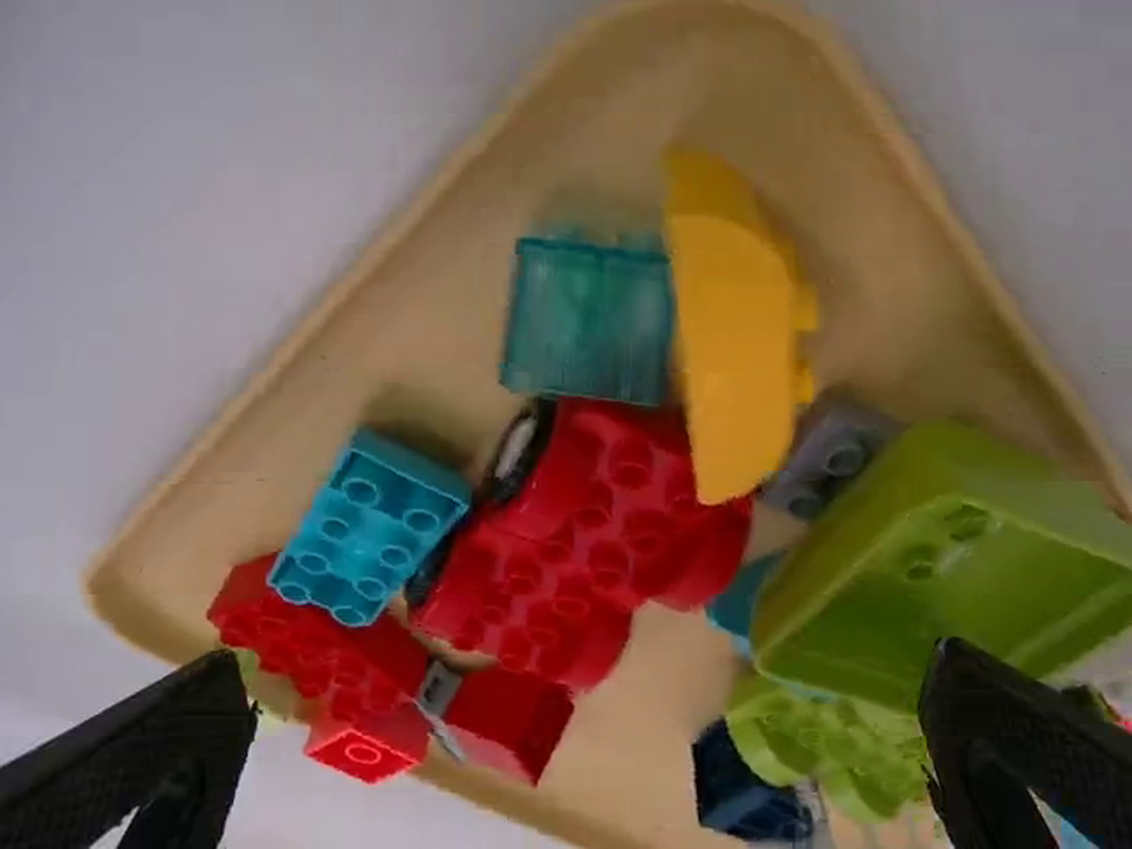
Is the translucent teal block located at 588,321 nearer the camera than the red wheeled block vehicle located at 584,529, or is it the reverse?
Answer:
The translucent teal block.
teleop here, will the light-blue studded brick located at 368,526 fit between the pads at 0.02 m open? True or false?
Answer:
False.
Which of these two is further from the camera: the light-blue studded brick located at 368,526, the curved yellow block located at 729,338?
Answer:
The light-blue studded brick.
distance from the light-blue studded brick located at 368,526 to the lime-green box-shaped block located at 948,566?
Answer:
About 0.15 m.
